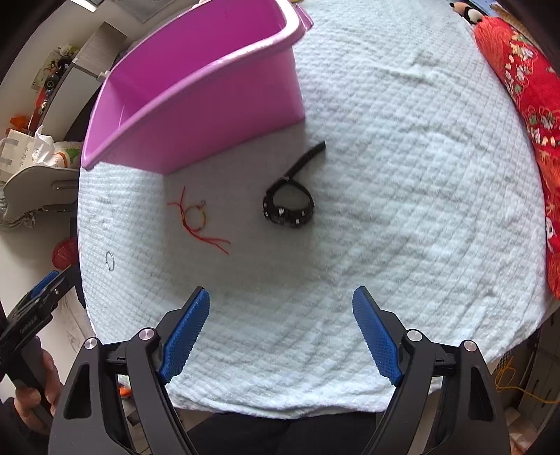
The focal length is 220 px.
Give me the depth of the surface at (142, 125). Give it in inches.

Roughly 7.1 in

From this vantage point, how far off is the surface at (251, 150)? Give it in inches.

Roughly 12.9 in

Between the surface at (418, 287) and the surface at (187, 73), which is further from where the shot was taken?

The surface at (187, 73)

